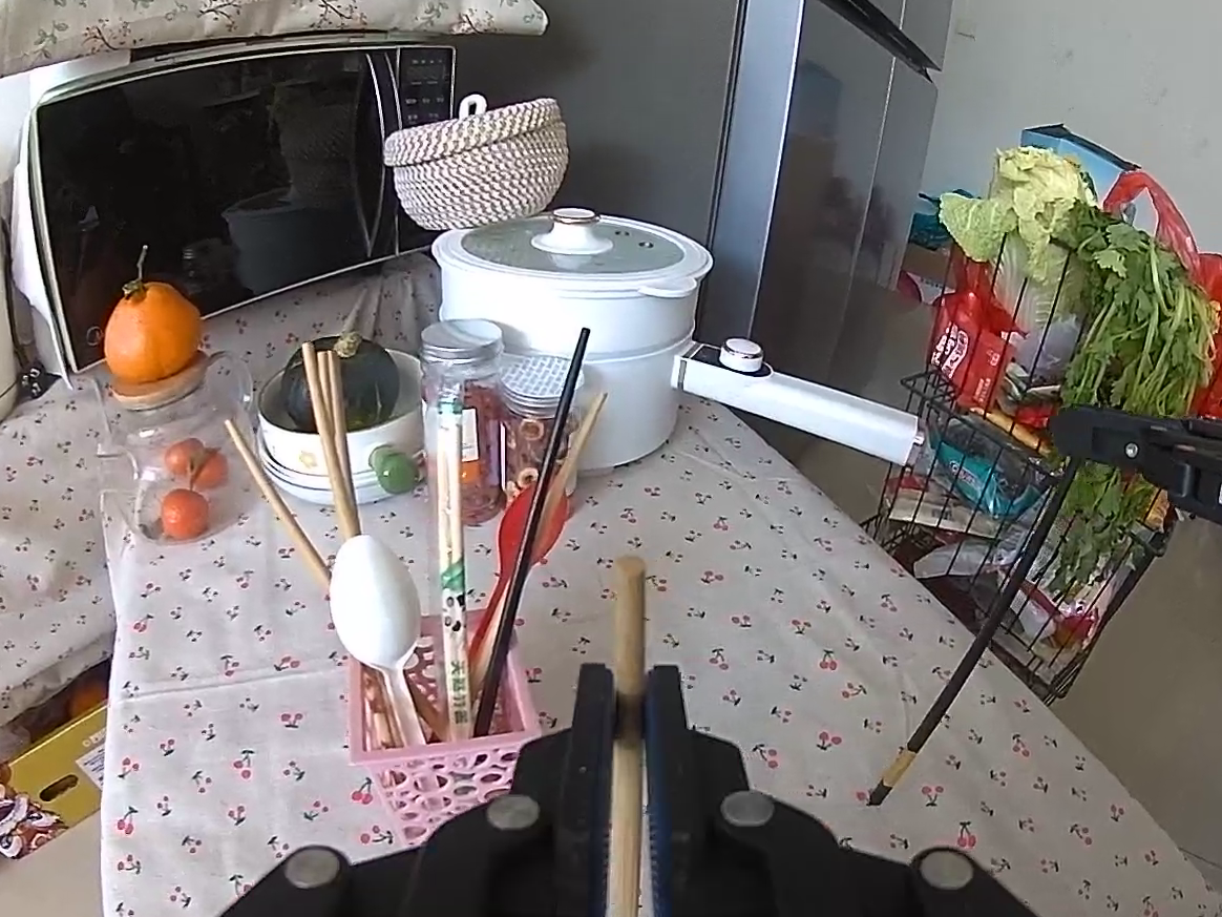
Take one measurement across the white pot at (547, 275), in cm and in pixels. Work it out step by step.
Actual size ≈ 19.3 cm
Opposite edges: (442, 306), (677, 361)
Size in pixels = √((677 − 442)² + (361 − 306)²) = 241 px
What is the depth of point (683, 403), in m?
0.669
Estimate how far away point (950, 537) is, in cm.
61.2
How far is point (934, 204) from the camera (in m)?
2.172
